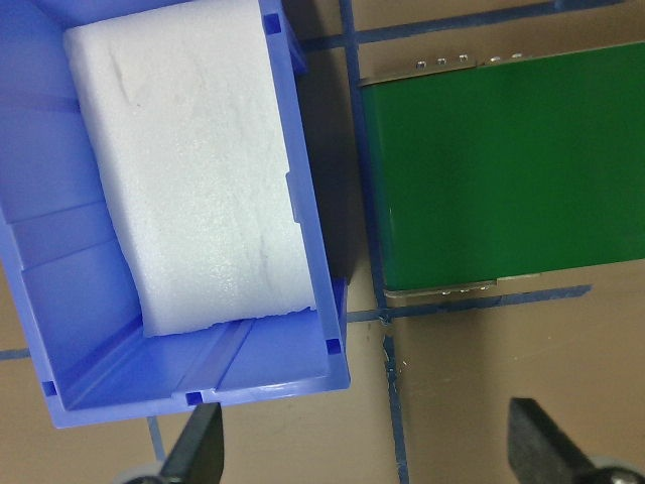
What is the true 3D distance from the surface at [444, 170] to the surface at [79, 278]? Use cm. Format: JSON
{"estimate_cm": 27.6}

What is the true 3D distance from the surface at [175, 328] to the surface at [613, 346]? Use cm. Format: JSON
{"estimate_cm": 39.2}

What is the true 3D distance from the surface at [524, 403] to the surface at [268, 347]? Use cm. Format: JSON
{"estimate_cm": 23.7}

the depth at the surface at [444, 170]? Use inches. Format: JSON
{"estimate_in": 12.9}

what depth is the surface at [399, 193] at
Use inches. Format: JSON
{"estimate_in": 13.1}

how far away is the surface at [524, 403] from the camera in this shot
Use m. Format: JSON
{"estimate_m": 0.137}

